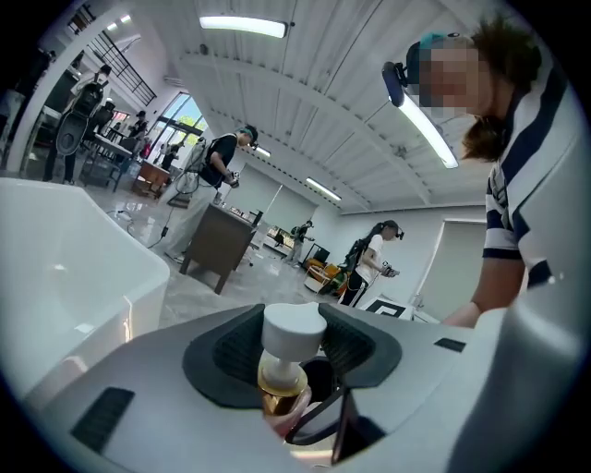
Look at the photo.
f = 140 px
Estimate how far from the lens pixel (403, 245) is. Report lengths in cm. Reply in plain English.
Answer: Pixel (403, 245) sits 251.5 centimeters from the camera.
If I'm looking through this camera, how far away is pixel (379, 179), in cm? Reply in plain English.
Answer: The distance from the camera to pixel (379, 179) is 267.4 centimeters.
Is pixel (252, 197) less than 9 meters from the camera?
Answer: Yes
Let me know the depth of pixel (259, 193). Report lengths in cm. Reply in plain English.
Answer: From the viewpoint of this photo, pixel (259, 193) is 454.9 centimeters away.
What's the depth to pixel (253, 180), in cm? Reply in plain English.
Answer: The distance between the lens and pixel (253, 180) is 448.5 centimeters.
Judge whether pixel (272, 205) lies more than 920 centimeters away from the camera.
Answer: No
